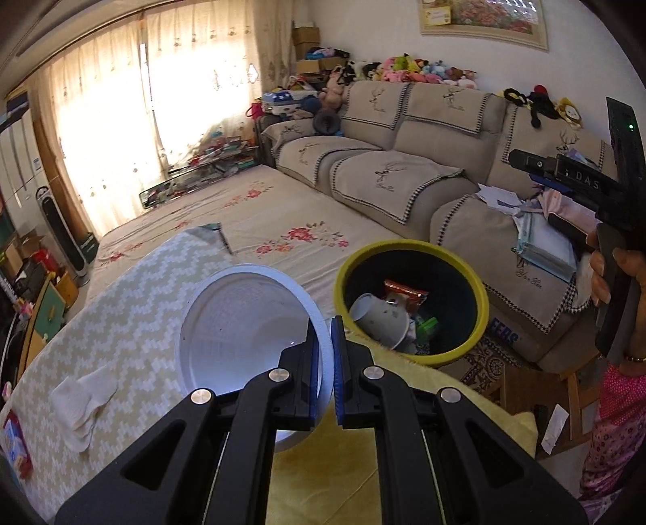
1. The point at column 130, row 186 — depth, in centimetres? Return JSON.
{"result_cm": 186.2}
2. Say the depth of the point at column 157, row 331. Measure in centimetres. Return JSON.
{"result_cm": 24.7}
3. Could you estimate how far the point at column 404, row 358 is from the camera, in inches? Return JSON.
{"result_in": 8.4}
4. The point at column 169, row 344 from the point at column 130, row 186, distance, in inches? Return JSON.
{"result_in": 100.1}
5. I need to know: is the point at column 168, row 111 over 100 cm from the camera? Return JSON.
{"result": true}
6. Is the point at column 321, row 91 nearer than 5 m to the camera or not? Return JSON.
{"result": true}
